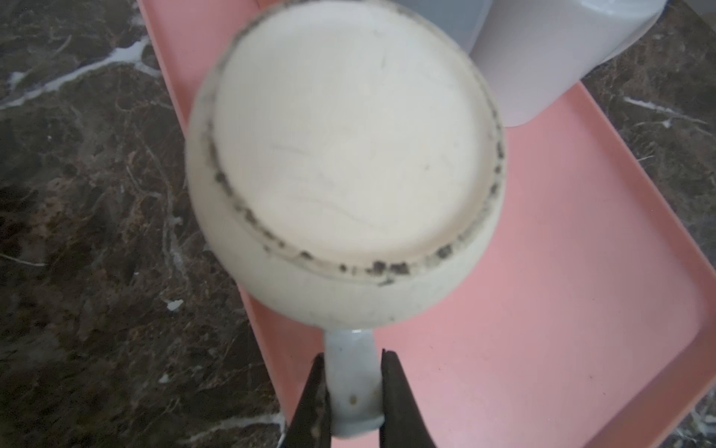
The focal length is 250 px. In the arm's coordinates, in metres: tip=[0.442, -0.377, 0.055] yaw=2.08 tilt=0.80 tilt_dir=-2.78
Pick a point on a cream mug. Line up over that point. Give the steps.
Cream mug: at (346, 142)
Going straight down, the gripper lands at: (353, 369)
Offset right in the picture ≈ -0.009 m
Offset up in the picture ≈ 0.051 m
Picture right, in the arm's axes = (cos(yaw), sin(yaw)) = (cos(2.08), sin(2.08)) = (-0.487, 0.873)
Picture up, in the arm's axes = (-sin(yaw), cos(yaw)) = (-0.873, -0.487)
Move = offset right × picture right + offset up × picture up = -0.009 × (-0.487, 0.873) + 0.051 × (-0.873, -0.487) = (-0.040, -0.033) m
Goal = tip + move = (0.442, -0.377) + (-0.040, -0.033) = (0.402, -0.410) m
Length of the move = √((-0.040)² + (-0.033)²) = 0.052 m
Lined up before the move (within 0.02 m)? 0.052 ≥ 0.02, so no
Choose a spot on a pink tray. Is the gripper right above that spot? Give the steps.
Pink tray: at (565, 352)
Going straight down, the gripper lands at: (353, 369)
Offset right in the picture ≈ 0.132 m
Offset up in the picture ≈ -0.003 m
Picture right, in the arm's axes = (cos(yaw), sin(yaw)) = (cos(2.08), sin(2.08)) = (-0.487, 0.873)
Picture up, in the arm's axes = (-sin(yaw), cos(yaw)) = (-0.873, -0.487)
Move = offset right × picture right + offset up × picture up = 0.132 × (-0.487, 0.873) + (-0.003) × (-0.873, -0.487) = (-0.062, 0.117) m
Goal = tip + move = (0.442, -0.377) + (-0.062, 0.117) = (0.380, -0.260) m
Length of the move = √((-0.062)² + 0.117²) = 0.132 m
Lined up (within 0.02 m)? 0.132 ≥ 0.02, so no
